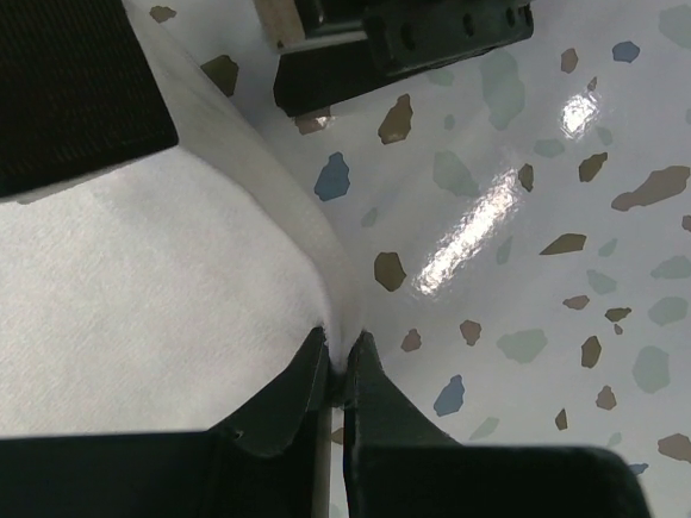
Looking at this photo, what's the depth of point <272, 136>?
177 millimeters.
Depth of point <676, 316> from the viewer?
182 millimeters.
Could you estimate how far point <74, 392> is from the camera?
182 millimeters.
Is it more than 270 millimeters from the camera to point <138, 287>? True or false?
False.
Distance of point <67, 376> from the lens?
180 millimeters.
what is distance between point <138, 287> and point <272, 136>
75 millimeters.
